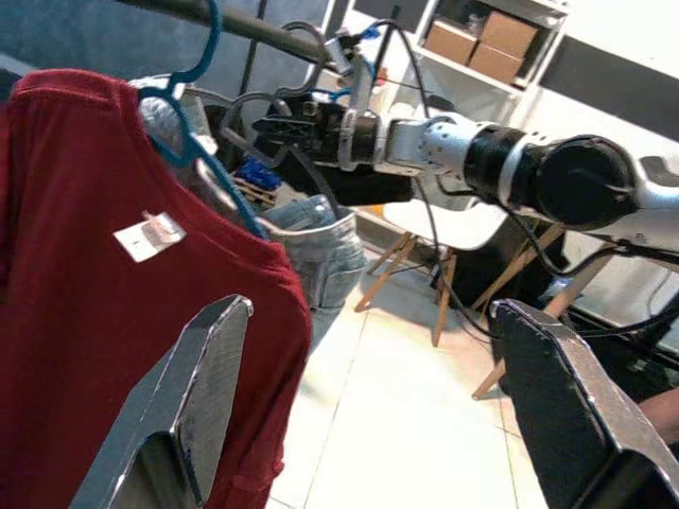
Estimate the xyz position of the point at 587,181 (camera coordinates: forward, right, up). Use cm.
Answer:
(29.6, 17.2, 4.9)

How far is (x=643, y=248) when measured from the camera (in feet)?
1.046

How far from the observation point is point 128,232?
336mm

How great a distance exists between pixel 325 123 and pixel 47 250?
0.259m

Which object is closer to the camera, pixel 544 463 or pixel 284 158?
pixel 544 463

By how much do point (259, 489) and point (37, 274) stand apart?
0.275 meters

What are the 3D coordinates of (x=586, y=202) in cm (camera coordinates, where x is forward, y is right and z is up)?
(29.9, 17.3, 3.5)

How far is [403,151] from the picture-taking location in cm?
40.1

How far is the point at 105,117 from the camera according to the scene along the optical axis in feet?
1.032

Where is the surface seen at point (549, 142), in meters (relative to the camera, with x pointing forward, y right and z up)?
(0.318, 0.156, 0.081)

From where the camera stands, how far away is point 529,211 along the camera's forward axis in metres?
0.340

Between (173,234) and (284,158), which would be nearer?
(173,234)

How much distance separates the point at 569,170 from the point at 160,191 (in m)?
0.302

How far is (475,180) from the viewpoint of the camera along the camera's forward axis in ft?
1.178

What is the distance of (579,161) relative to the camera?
0.296 m

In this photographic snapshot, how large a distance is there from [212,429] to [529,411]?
2.51 inches

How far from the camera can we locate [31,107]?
315 millimetres

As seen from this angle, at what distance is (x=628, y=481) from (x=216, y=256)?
12.17 inches

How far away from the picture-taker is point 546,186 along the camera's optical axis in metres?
0.312

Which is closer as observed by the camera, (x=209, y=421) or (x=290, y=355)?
(x=209, y=421)

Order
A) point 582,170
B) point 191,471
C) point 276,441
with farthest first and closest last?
point 276,441 → point 582,170 → point 191,471

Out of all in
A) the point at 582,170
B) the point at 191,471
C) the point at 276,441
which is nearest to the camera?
the point at 191,471

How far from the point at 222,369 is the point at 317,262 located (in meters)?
0.364
